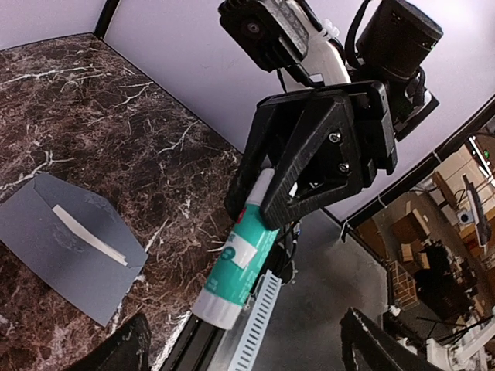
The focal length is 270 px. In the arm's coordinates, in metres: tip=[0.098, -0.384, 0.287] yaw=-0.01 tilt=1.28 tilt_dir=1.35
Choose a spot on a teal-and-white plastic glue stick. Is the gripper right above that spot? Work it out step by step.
Teal-and-white plastic glue stick: at (219, 304)
Spot straight below the gripper: (118, 364)
Gap right in the picture: about 0.002 m
Gap up in the picture: about 0.018 m
Picture right, in the arm's axes = (cos(yaw), sin(yaw)) = (cos(-0.01), sin(-0.01)) = (1.000, -0.010)
Picture up, in the arm's axes = (-sin(yaw), cos(yaw)) = (0.010, 1.000)
Move = gap right * picture right + gap up * picture up = 0.002 * (1.000, -0.010) + 0.018 * (0.010, 1.000) = (0.002, 0.018) m
Target = tip + move = (0.098, -0.384) + (0.002, 0.018) = (0.100, -0.366) m
Distance to move = sqrt(0.002^2 + 0.018^2) = 0.018 m
Lined up (within 0.02 m)? 0.018 < 0.02, so yes
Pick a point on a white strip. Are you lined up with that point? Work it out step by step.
White strip: at (73, 224)
Spot straight below the gripper: (118, 364)
Gap right in the picture: about -0.111 m
Gap up in the picture: about 0.166 m
Picture right, in the arm's axes = (cos(yaw), sin(yaw)) = (cos(-0.01), sin(-0.01)) = (1.000, -0.010)
Picture up, in the arm's axes = (-sin(yaw), cos(yaw)) = (0.010, 1.000)
Move = gap right * picture right + gap up * picture up = -0.111 * (1.000, -0.010) + 0.166 * (0.010, 1.000) = (-0.109, 0.167) m
Target = tip + move = (0.098, -0.384) + (-0.109, 0.167) = (-0.011, -0.217) m
Distance to move = sqrt((-0.109)^2 + 0.167^2) = 0.199 m
Lined up (within 0.02 m)? 0.199 >= 0.02, so no
